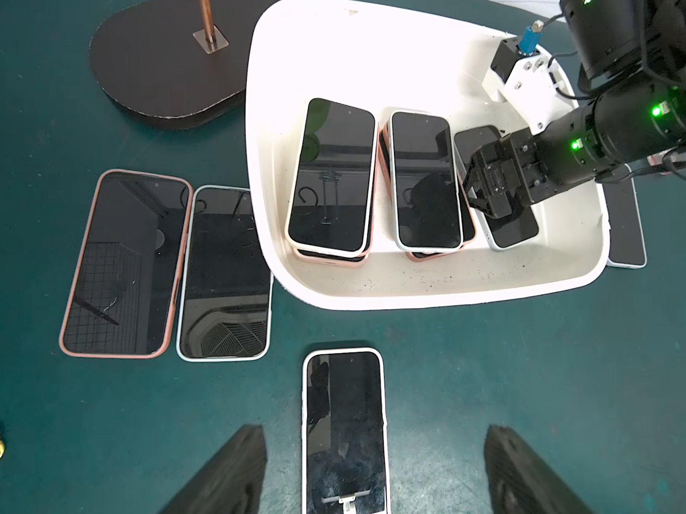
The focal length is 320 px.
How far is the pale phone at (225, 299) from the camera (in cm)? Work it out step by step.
Actual size ≈ 15.2 cm
Opposite edges: (221, 361), (235, 187)
Size in the image = √((235 - 221)² + (361 - 187)²) = 175 px
Distance from the camera = focal length · actual size / size in the image = 320 · 15.2 / 175 = 27.8 cm
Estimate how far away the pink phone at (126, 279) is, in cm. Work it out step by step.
Actual size ≈ 15.3 cm
Opposite edges: (111, 357), (148, 174)
Size in the image = √((148 - 111)² + (357 - 174)²) = 187 px
Distance from the camera = focal length · actual size / size in the image = 320 · 15.3 / 187 = 26.2 cm
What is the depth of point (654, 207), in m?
0.48
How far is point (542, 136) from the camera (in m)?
0.28
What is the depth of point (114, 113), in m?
0.30
